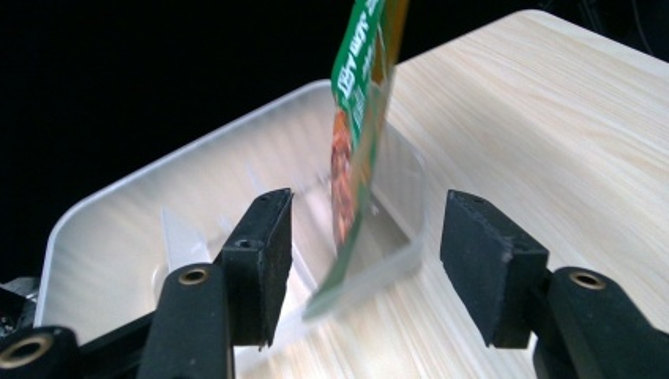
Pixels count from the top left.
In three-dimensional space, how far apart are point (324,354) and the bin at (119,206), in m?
0.188 m.
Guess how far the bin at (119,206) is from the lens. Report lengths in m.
0.260 m.
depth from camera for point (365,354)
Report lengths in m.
0.227 m.
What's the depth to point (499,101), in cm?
34.2 cm.
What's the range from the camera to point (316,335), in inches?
9.6 in.
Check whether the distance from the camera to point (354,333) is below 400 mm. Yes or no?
Yes.
